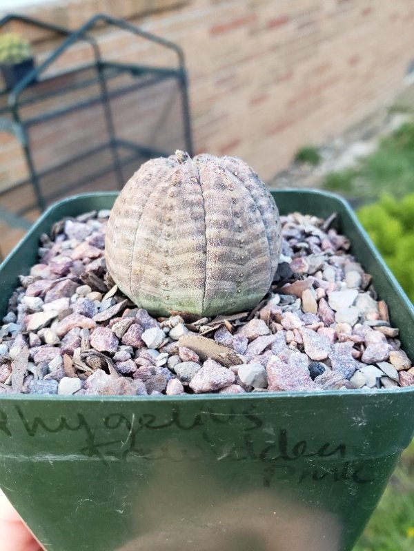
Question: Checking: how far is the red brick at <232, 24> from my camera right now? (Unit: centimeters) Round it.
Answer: around 260 centimeters

